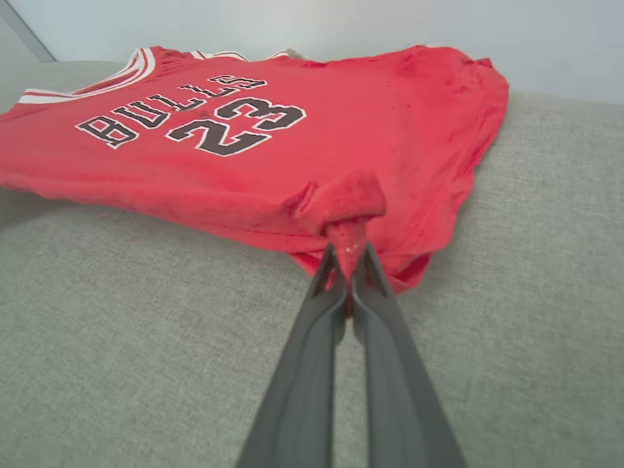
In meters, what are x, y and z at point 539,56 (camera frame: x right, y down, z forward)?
(0.284, -0.224, 0.366)

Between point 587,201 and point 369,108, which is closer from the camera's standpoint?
point 587,201

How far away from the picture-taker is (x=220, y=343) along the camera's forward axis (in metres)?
0.161

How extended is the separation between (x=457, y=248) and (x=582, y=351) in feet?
0.234

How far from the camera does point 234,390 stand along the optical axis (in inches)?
5.77

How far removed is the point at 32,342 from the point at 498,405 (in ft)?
0.776

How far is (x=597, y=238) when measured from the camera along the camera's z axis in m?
0.156

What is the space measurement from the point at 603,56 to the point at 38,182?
0.563 metres

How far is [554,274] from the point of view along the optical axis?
0.485 ft

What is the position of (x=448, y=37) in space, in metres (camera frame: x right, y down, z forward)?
(0.178, -0.258, 0.396)

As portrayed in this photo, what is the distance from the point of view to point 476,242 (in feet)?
0.546

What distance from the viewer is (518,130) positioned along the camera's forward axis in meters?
0.221

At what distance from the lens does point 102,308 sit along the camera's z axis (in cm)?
18.6

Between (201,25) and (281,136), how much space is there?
0.456 m

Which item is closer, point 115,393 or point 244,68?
point 115,393

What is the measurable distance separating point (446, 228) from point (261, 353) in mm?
113

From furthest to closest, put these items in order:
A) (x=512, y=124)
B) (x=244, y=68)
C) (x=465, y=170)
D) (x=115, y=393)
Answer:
(x=244, y=68)
(x=512, y=124)
(x=465, y=170)
(x=115, y=393)

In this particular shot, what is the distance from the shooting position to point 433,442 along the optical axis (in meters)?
0.049

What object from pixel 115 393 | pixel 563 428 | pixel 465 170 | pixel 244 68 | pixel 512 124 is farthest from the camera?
pixel 244 68

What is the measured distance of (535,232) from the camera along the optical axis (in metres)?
0.164

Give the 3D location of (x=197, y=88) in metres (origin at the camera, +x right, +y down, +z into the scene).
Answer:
(-0.112, -0.144, 0.324)

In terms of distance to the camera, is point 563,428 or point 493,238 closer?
point 563,428

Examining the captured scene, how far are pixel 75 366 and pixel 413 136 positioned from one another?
9.23 inches
